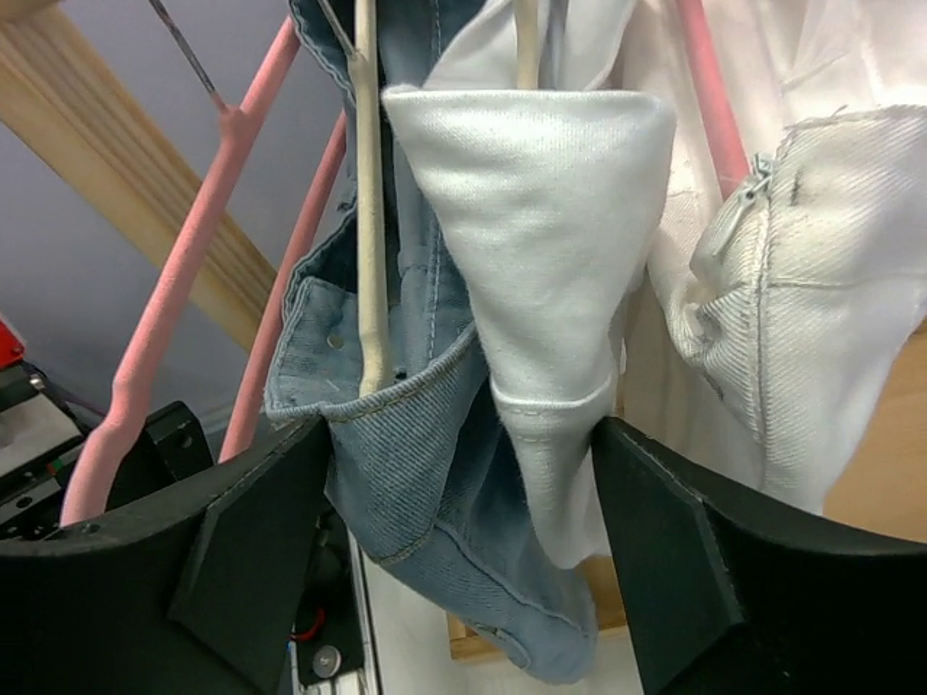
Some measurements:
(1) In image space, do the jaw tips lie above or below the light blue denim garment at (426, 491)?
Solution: Above.
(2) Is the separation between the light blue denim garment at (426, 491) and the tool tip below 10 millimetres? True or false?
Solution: False.
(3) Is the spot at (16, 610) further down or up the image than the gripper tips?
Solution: Down.
